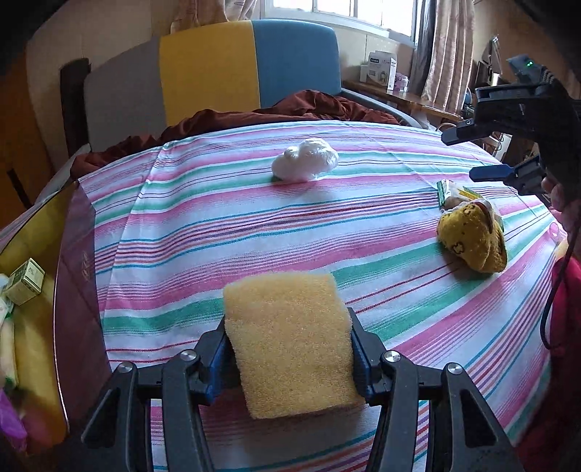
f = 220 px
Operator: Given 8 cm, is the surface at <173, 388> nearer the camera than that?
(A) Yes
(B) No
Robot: (A)
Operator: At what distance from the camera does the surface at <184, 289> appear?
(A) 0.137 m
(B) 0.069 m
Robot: (A)
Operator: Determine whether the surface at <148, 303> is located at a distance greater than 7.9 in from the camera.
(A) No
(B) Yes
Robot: (A)
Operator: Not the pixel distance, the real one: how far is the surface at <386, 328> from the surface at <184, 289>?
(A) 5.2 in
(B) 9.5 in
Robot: (A)
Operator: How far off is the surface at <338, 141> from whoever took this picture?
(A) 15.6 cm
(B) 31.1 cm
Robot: (B)
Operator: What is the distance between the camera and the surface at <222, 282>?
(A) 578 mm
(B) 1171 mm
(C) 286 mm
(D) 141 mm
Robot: (D)
